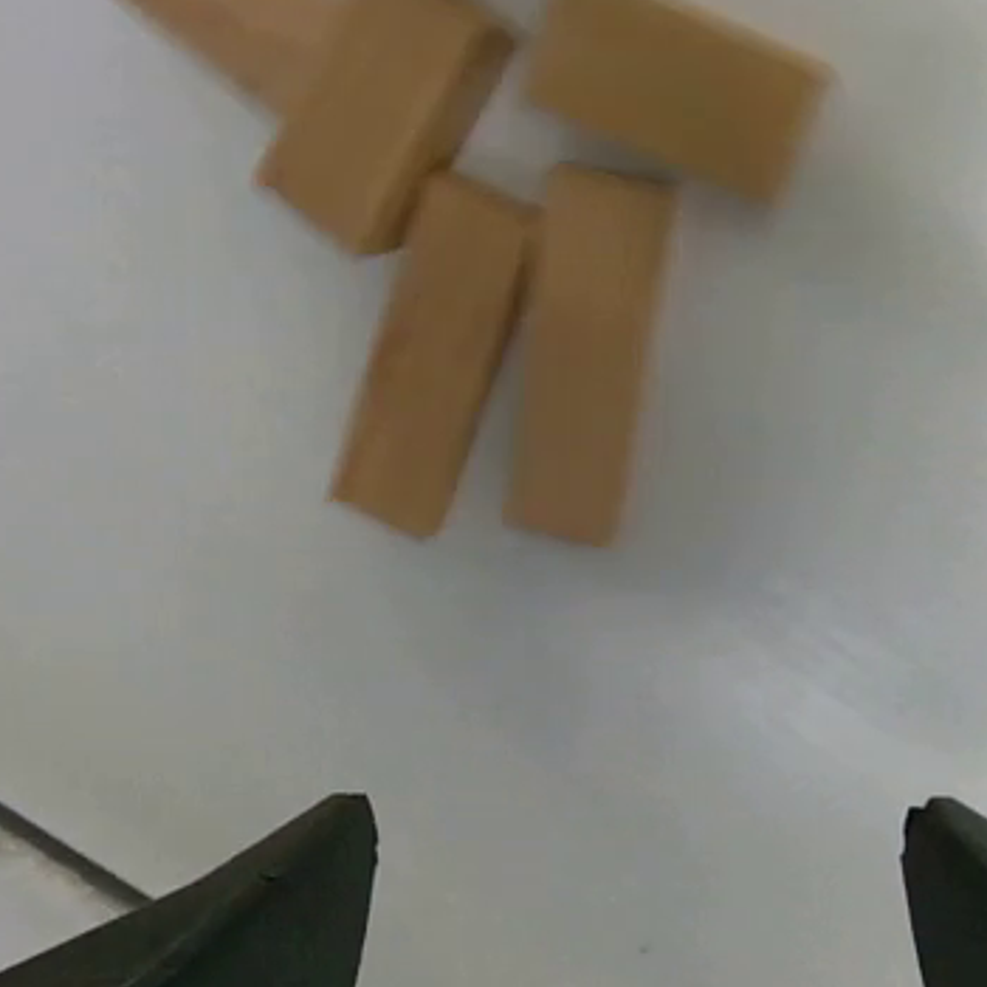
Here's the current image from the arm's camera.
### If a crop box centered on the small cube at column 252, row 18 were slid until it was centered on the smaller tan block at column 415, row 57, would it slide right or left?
Right

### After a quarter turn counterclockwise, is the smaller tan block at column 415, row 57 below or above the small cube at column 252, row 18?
Above

